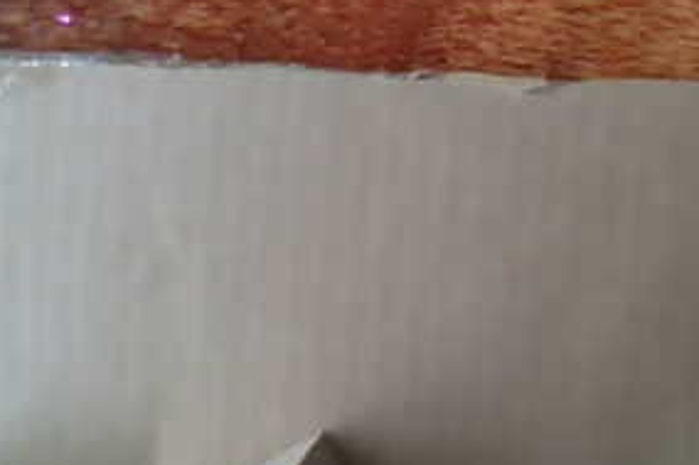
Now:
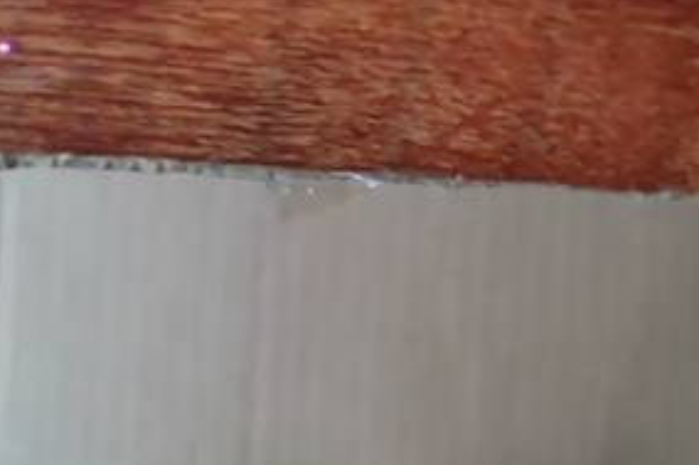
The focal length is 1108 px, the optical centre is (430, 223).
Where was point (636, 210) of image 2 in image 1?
[379, 93]
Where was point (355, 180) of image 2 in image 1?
[64, 61]
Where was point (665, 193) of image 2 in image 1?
[414, 72]
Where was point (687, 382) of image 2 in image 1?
[440, 295]
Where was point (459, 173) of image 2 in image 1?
[181, 52]
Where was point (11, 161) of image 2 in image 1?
out of view
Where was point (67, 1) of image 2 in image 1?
out of view
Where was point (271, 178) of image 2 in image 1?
out of view
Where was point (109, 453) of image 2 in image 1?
out of view
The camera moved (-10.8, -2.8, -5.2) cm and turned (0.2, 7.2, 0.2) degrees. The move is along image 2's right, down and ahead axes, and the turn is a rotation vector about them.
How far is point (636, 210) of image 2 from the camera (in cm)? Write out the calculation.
Same point in image 1: (379, 93)
Lens distortion: small
Corrected for the turn = (379, 93) rotated by (-0.2, -7.2, -0.2) degrees = (238, 96)
Shift in x = 238 - 636 = -398 px
Pixels from centre = 238 - 430 = -192 px
Depth = (focal length * move right - pixels from centre * move ahead) / shift = (1108 * (-10.8) - (-192) * (-5.2)) / (-398) = (-11966.4 - 998.4) / (-398) = -12964.8 / (-398) = 32.6 cm
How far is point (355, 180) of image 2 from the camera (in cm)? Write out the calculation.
Same point in image 1: (64, 61)
Lens distortion: small
Corrected for the turn = (64, 61) rotated by (-0.2, -7.2, -0.2) degrees = (-98, 58)
Shift in x = -98 - 355 = -453 px
Pixels from centre = -98 - 430 = -528 px
Depth = (focal length * move right - pixels from centre * move ahead) / shift = (1108 * (-10.8) - (-528) * (-5.2)) / (-453) = (-11966.4 - 2745.6) / (-453) = -14712 / (-453) = 32.5 cm
